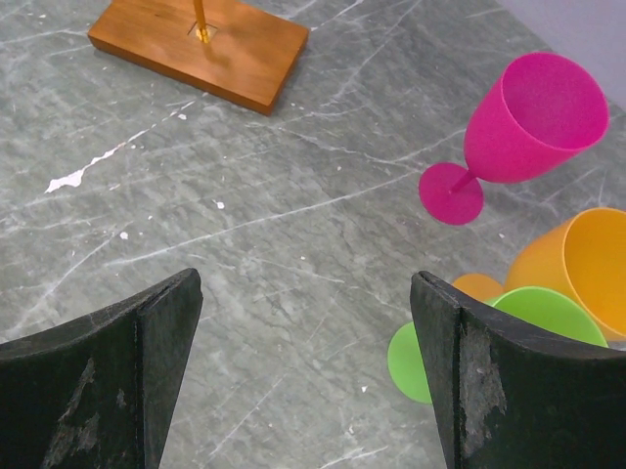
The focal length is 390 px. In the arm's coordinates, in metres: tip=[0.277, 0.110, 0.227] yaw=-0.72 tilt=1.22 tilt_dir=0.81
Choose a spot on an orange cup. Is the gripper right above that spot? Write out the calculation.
Orange cup: at (577, 259)
Spot straight below the gripper: (288, 327)
Gap right in the picture: about 0.211 m
Gap up in the picture: about 0.043 m
Picture right, in the arm's axes = (cos(yaw), sin(yaw)) = (cos(-0.72), sin(-0.72)) = (0.752, -0.659)
Picture up, in the arm's axes = (-sin(yaw), cos(yaw)) = (0.659, 0.752)
Move = gap right * picture right + gap up * picture up = 0.211 * (0.752, -0.659) + 0.043 * (0.659, 0.752) = (0.187, -0.107) m
Target = tip + move = (0.277, 0.110) + (0.187, -0.107) = (0.464, 0.003) m
Length of the move = sqrt(0.187^2 + (-0.107)^2) = 0.215 m
Lined up (within 0.02 m)? 0.215 >= 0.02, so no
